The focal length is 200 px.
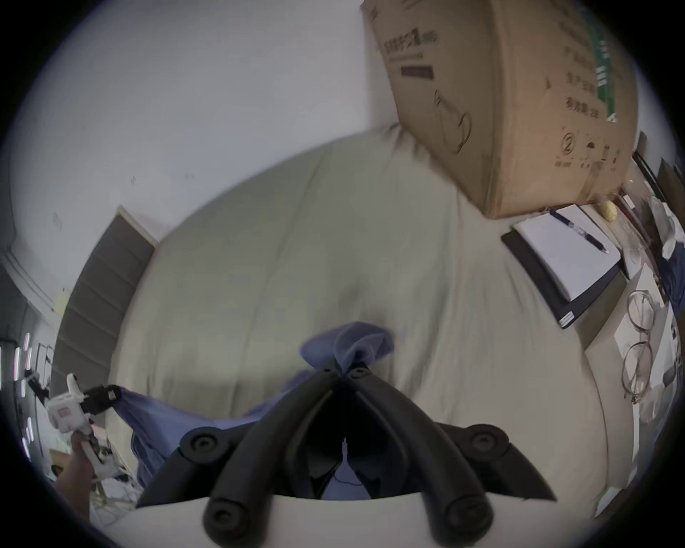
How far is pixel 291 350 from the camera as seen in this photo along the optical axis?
26.1 cm

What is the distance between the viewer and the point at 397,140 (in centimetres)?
51.4

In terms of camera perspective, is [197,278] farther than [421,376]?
Yes

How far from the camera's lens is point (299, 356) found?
0.252 meters

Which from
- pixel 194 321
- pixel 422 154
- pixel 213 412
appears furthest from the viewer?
pixel 422 154

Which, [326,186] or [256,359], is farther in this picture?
[326,186]

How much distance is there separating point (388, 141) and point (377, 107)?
0.724 ft

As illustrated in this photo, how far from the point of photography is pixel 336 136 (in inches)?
26.33

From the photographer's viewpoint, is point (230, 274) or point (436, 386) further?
point (230, 274)

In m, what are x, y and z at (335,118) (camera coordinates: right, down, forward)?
(-0.024, -0.580, 0.612)

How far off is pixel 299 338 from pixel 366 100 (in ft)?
2.590

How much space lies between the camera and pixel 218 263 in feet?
1.485

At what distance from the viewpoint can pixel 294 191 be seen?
0.510m

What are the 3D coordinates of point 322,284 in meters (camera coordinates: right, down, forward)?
(-0.030, 0.015, 0.305)

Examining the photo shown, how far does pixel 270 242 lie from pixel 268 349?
0.755 ft

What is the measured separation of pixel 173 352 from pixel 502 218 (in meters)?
0.721

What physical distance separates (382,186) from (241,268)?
0.345m

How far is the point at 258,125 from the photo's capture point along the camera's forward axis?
59.3 cm

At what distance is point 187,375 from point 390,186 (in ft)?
1.864

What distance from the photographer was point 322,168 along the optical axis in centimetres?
53.9

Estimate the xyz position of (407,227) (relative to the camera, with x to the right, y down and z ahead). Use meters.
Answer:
(0.106, -0.076, 0.313)

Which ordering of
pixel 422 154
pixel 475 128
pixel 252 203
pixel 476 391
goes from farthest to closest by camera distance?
pixel 252 203
pixel 422 154
pixel 475 128
pixel 476 391

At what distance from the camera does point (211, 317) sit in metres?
0.352
